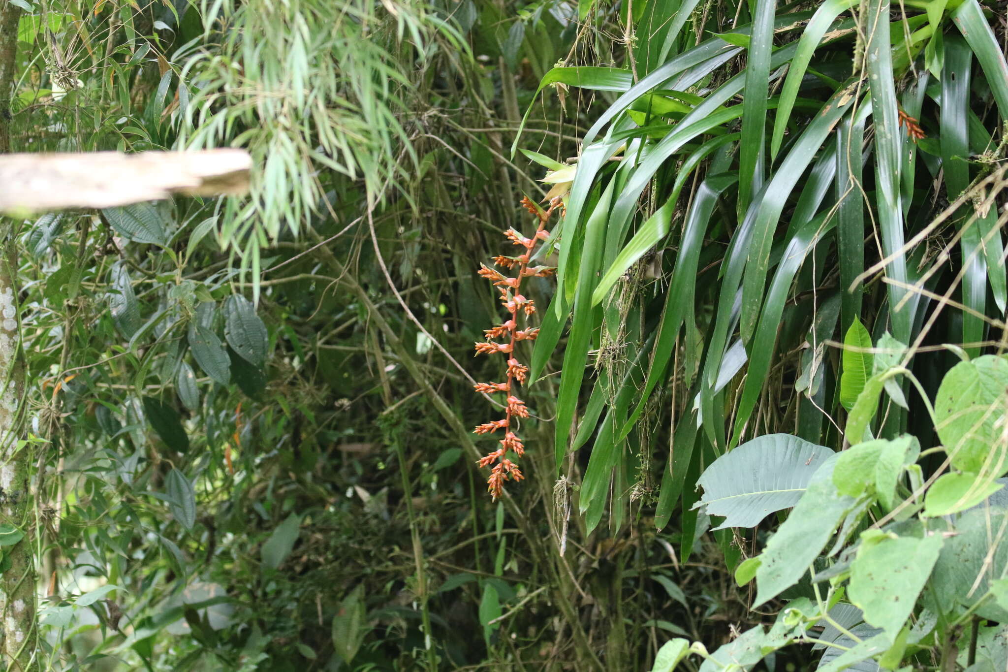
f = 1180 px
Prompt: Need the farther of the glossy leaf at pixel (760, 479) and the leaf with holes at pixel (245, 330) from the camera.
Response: the leaf with holes

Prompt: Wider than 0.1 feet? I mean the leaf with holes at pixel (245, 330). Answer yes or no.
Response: yes

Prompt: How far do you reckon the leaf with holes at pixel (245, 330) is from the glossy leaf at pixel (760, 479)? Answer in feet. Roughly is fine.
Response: 4 feet

